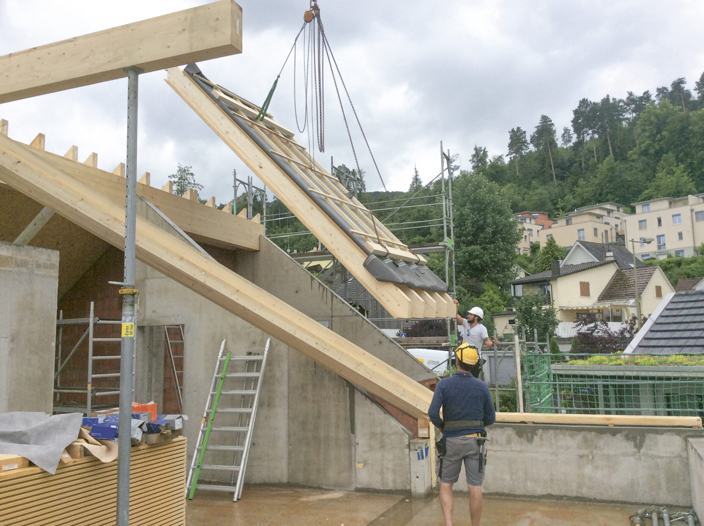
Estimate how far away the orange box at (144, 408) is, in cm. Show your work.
Edges: (131, 410), (156, 410)
True span ~ 22.7 cm
Span in the image = 156 - 131 = 25 px
Focal length ~ 560 px
Depth = focal length * true span / span in the image = 560 * 22.7 / 25 = 508.5 cm
